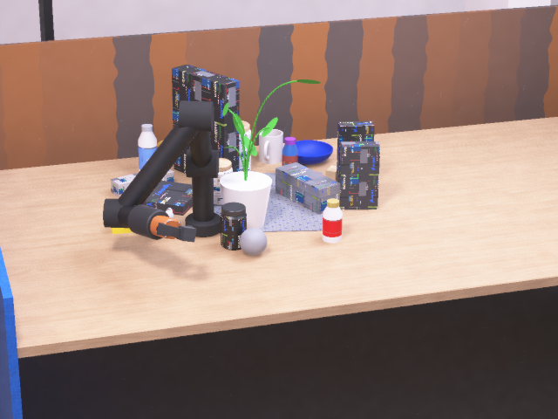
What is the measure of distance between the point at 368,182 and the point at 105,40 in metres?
0.897

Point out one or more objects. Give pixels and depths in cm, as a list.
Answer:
- mug [270,147]: 367.4 cm
- ball [253,241]: 309.7 cm

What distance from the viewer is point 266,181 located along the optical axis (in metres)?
3.255

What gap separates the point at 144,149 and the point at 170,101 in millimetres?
314

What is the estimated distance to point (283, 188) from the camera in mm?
3460

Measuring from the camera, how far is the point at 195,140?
10.060 ft

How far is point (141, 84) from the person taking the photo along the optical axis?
149.32 inches

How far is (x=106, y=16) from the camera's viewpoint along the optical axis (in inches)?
238.23

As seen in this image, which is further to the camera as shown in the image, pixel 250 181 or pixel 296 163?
pixel 296 163

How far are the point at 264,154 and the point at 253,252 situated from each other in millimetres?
594

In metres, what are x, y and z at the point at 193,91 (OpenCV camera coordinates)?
(-0.229, -0.315, 3.487)

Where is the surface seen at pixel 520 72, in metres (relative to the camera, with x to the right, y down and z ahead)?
(0.767, -0.432, 4.147)

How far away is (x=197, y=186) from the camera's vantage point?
10.463 feet

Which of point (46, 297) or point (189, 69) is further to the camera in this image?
point (189, 69)

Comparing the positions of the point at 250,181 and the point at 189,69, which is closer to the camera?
the point at 250,181

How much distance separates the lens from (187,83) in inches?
137.55

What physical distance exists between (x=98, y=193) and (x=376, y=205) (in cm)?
74.0

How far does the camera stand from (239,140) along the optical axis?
355.0 cm
